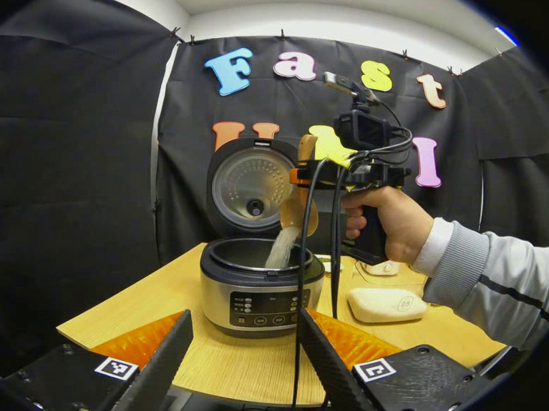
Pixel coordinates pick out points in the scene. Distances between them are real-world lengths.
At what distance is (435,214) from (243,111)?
3.501 feet

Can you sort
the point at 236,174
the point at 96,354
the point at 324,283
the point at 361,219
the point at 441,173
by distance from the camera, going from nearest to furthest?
the point at 96,354 → the point at 361,219 → the point at 236,174 → the point at 324,283 → the point at 441,173

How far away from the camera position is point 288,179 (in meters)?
0.50

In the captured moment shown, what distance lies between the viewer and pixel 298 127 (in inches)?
38.42

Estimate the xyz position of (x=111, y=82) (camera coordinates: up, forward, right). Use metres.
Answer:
(0.597, 0.628, -0.652)

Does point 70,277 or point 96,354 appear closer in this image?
point 96,354

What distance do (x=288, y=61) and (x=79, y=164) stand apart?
3.542ft

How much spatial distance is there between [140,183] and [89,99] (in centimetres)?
49.4

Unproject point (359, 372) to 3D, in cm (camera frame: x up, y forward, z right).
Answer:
(-7.2, 6.1, 3.5)

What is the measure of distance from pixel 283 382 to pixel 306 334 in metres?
0.21

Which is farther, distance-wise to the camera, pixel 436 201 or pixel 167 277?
pixel 436 201

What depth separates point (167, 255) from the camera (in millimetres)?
999

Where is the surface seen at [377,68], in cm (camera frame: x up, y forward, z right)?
(83.3, 91.7, 56.7)

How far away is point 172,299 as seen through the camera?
1.396 feet

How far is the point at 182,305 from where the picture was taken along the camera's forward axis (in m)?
0.41

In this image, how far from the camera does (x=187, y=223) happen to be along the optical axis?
988 mm

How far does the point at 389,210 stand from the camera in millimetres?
237

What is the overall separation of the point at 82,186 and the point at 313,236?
974mm

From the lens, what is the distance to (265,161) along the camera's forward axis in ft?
1.53

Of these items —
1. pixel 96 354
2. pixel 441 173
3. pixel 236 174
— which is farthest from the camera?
pixel 441 173

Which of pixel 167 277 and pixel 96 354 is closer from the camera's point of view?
pixel 96 354

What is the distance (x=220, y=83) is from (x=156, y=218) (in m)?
0.82

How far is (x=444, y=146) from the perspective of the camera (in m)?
0.90
